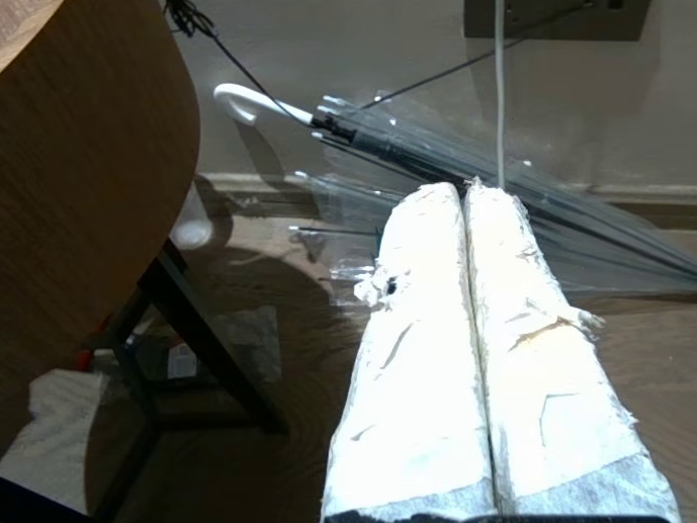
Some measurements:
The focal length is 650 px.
Prompt: Check whether the distance from the camera to the point at [387, 150] is below 40 centimetres. Answer yes or no.
Response: no

Prompt: Looking at this photo, would you say the point at [592, 159] is nearer to the camera than the point at [232, 270]? Answer yes or no.
Response: yes

Prompt: Find the distance between the point at [111, 67] and the point at [232, 270]. Round it.
Response: 61 centimetres

Prompt: Camera-to-point at [558, 226] range? Round it.
Response: 76 centimetres

Prompt: What's the depth of the point at [28, 415] in this frame? Round it.
Response: 86 centimetres

Prompt: Using depth, how far is the point at [558, 226] from the point at [28, 415]? Round it.
Response: 70 centimetres

Prompt: Between the point at [111, 67] and the point at [670, 46], what's closest to the camera?
Response: the point at [111, 67]

Prompt: How far off is the point at [387, 150] from the point at [670, 46]? Round it.
Response: 32 centimetres

